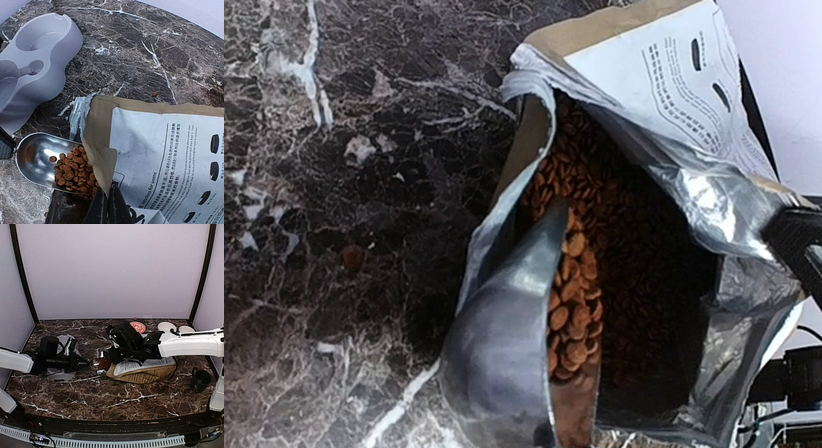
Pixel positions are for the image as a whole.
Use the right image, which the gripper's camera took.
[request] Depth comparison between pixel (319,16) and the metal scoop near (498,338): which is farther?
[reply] It's pixel (319,16).
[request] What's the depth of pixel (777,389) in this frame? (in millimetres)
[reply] Estimated at 501 mm.
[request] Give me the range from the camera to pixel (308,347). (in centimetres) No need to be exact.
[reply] I'd estimate 14 cm.
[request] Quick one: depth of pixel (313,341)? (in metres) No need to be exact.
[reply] Close to 0.15 m.
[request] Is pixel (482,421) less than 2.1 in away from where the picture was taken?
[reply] no
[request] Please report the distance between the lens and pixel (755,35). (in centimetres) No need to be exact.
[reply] Close to 64 cm.
